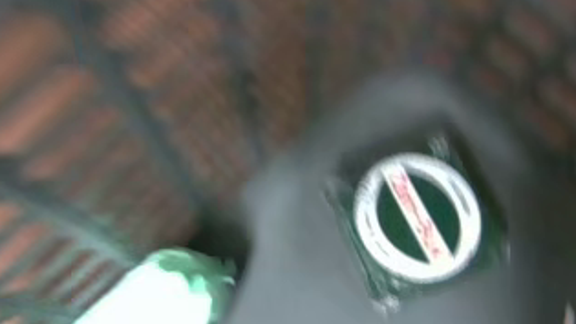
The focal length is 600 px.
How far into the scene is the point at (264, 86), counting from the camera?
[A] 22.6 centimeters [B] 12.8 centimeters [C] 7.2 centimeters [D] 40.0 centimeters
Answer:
[A] 22.6 centimeters
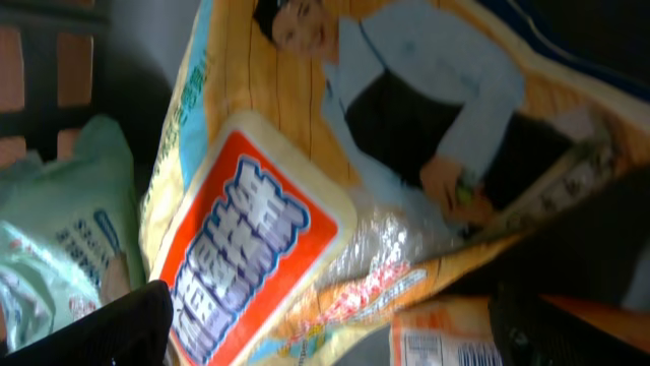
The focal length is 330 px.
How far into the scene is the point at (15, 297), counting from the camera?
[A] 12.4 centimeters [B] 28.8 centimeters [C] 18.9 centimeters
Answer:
[A] 12.4 centimeters
